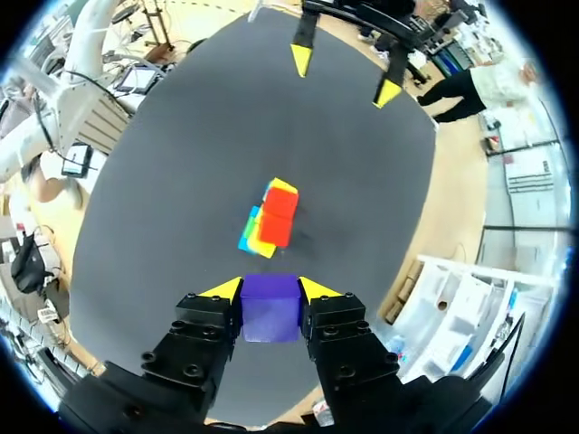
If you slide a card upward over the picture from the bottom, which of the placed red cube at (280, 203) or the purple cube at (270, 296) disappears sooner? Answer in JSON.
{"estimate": "the purple cube"}
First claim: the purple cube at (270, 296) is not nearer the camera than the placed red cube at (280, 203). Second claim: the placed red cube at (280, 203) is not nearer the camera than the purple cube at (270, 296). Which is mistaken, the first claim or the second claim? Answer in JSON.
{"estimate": "the first claim"}
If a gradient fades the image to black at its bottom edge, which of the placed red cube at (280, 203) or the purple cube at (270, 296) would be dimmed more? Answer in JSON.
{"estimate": "the purple cube"}
